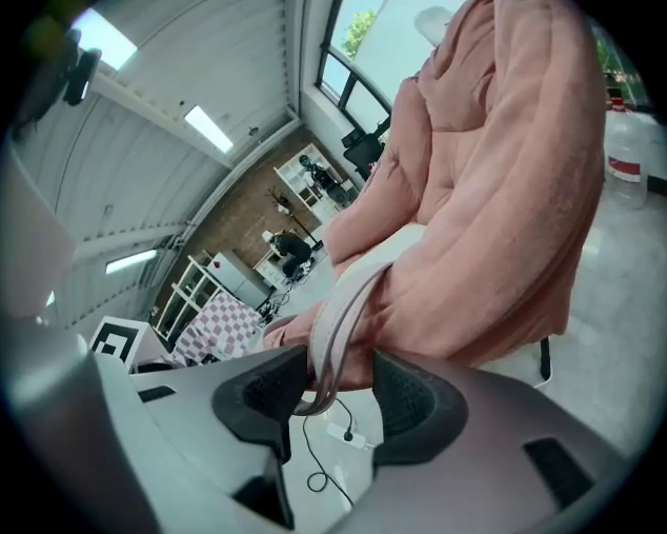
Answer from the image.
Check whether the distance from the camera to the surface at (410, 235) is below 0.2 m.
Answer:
no
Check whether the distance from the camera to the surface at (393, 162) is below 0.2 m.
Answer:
no
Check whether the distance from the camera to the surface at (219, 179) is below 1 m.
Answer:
no
